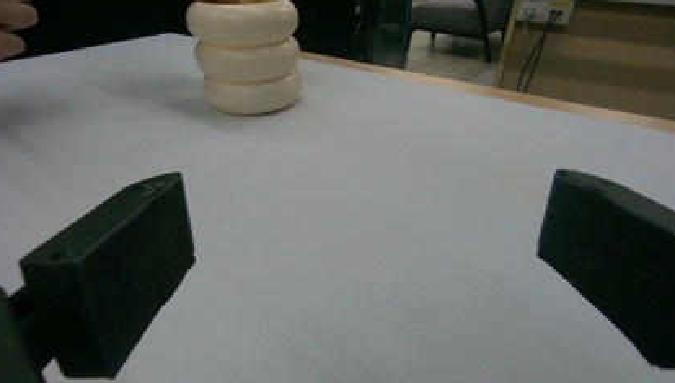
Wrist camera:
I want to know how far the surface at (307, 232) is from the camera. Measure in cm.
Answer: It's roughly 21.4 cm from the lens.
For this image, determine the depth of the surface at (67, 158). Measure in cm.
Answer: Around 28.4 cm.
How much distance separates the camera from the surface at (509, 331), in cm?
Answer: I'd say 15.8 cm.
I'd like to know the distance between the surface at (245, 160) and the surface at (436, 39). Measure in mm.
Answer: approx 4052 mm
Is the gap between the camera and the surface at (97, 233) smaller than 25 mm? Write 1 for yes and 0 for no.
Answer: 0
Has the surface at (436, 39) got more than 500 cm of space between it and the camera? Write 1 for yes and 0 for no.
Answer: 0
